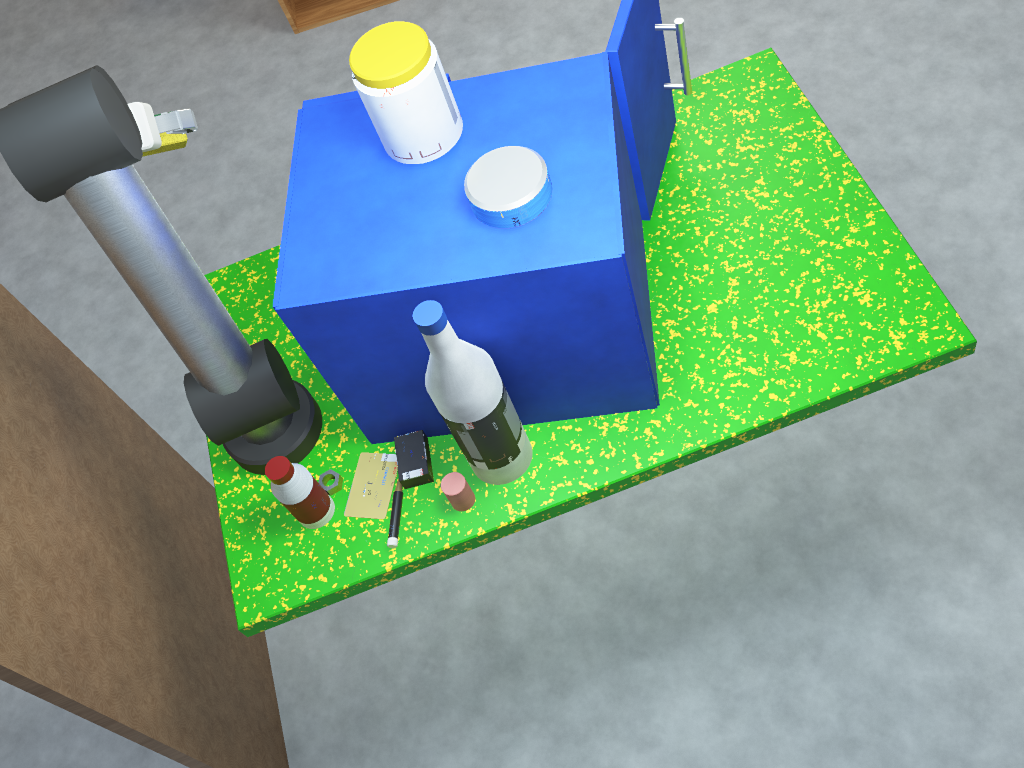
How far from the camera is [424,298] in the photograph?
1.092m

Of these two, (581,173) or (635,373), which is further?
(635,373)

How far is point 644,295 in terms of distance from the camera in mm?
1269

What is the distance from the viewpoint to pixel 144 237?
1.120m

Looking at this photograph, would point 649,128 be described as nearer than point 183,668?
Yes

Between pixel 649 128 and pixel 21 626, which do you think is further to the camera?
pixel 649 128

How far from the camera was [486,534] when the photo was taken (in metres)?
1.254

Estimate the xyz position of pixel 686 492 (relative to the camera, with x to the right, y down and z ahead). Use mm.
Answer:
(309, 192, 1930)

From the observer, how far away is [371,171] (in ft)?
3.861

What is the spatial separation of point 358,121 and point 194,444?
1.197 metres

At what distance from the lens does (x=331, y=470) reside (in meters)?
1.326

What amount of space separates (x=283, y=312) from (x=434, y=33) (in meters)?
1.811

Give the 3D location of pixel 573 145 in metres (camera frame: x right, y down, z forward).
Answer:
(0.064, -0.247, 1.128)

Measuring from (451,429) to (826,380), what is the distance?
43.5cm

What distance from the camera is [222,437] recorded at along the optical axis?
1.284m

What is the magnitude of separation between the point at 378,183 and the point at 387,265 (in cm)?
11.5

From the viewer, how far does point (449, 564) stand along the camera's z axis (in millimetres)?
1963
